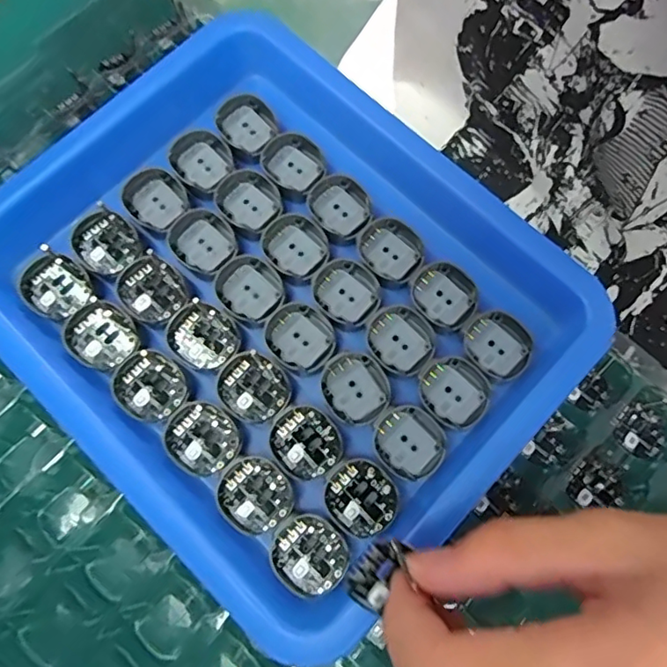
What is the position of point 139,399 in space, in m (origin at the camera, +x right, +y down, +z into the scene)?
(-0.074, 0.026, 0.226)

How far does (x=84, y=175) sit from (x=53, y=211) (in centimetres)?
2.0

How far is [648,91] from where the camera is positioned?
9.92 inches

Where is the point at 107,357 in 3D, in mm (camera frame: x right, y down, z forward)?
(-88, 9, 233)

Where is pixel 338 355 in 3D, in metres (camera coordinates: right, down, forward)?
(0.003, 0.009, 0.226)

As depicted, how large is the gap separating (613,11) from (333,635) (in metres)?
0.285

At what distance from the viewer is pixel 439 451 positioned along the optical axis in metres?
0.213

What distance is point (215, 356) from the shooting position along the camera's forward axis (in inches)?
9.01

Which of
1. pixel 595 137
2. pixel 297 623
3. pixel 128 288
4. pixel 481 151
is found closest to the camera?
pixel 297 623

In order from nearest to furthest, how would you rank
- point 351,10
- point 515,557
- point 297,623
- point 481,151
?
point 515,557 < point 297,623 < point 481,151 < point 351,10

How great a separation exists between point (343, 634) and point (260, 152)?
195 millimetres

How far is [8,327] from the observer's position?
0.770 ft

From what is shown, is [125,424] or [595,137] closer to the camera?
[125,424]

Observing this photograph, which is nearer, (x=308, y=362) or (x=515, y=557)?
(x=515, y=557)

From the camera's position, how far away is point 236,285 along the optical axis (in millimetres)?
238

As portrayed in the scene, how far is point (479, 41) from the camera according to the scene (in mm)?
302

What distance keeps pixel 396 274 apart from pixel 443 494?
3.57 inches

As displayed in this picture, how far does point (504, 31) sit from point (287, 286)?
18.6cm

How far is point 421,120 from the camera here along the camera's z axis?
1.230ft

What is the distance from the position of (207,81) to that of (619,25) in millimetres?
193

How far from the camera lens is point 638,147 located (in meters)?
0.269

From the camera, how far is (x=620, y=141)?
0.894 feet

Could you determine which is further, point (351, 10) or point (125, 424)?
point (351, 10)
